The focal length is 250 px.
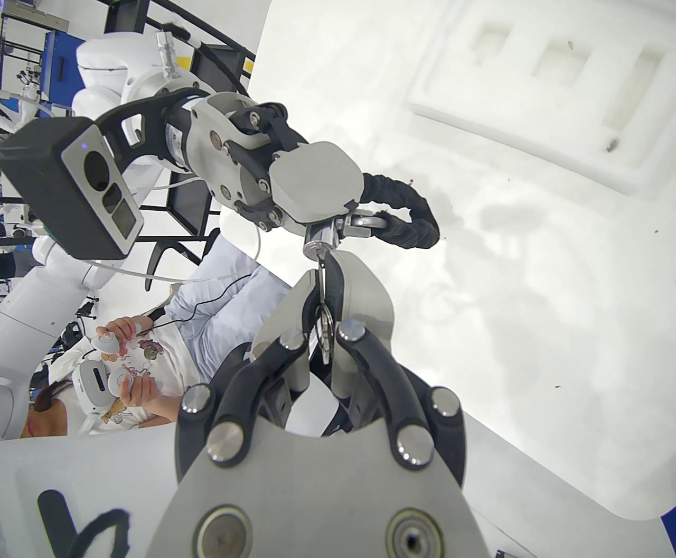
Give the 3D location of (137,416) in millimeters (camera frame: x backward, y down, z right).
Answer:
(-674, 418, -539)

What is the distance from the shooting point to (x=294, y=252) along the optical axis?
22.47 inches

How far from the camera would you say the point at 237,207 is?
0.617ft

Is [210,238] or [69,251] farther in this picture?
[210,238]

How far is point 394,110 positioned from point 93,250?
0.455 metres

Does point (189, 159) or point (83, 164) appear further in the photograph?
point (189, 159)

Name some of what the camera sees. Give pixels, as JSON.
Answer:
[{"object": "key ring", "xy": [325, 316]}]

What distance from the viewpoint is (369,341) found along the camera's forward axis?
79 millimetres

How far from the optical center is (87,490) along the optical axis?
0.221 metres

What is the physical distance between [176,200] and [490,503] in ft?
6.274

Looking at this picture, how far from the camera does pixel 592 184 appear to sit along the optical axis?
0.951 feet

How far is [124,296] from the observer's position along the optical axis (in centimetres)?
267.0

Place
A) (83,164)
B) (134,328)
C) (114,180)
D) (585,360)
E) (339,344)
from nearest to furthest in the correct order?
(339,344) < (83,164) < (114,180) < (585,360) < (134,328)

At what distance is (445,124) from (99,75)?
422mm

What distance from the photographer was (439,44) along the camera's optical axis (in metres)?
0.338

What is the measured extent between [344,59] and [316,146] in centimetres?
44.4

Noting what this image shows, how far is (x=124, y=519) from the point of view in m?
0.216

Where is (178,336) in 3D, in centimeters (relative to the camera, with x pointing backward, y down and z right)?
(-82.6, 22.9, -50.2)
